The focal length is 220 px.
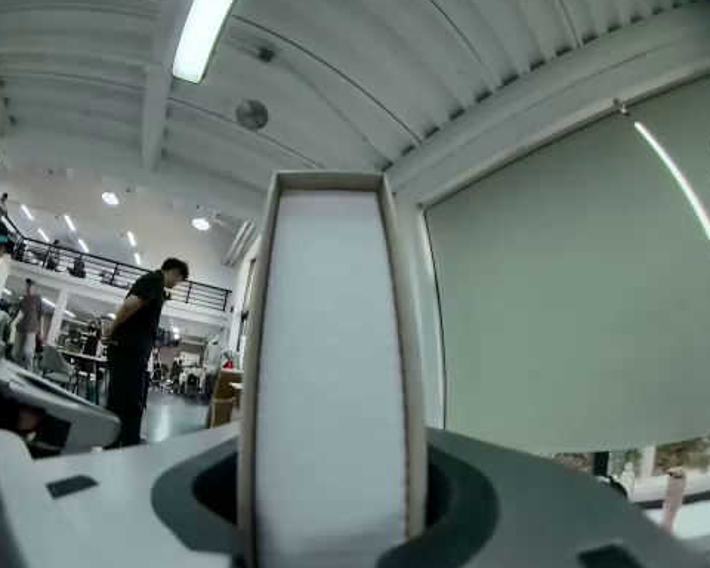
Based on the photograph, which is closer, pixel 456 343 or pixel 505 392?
pixel 505 392

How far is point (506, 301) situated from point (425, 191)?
39.86 inches

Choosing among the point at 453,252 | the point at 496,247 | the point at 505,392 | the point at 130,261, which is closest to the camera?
the point at 505,392

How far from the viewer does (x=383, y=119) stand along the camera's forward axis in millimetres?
1501

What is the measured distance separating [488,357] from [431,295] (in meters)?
0.551

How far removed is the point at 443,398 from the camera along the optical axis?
4.249 feet

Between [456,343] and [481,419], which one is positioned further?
[456,343]

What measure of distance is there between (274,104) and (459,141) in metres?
1.315

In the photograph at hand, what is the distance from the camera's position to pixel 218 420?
2.192 m

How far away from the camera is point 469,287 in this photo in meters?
1.422

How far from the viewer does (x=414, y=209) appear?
1.836 meters

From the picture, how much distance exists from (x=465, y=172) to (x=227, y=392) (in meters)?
3.572

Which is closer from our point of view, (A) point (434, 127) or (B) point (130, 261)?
(A) point (434, 127)

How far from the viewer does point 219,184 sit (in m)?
1.813

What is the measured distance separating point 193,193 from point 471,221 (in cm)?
228.6

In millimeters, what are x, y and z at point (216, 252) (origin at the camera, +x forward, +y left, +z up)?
(5886, 4071, 1041)

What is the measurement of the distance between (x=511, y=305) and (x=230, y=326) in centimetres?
638.6

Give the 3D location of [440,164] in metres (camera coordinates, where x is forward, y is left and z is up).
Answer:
(1.636, -0.669, 0.923)

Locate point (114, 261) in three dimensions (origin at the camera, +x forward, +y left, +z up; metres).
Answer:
(4.378, 6.953, 0.924)

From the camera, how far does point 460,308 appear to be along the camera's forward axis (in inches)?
56.21

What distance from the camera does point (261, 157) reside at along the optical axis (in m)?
1.716

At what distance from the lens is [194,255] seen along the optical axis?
17.787ft

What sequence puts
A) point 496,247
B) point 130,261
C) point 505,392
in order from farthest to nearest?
point 130,261 > point 496,247 > point 505,392
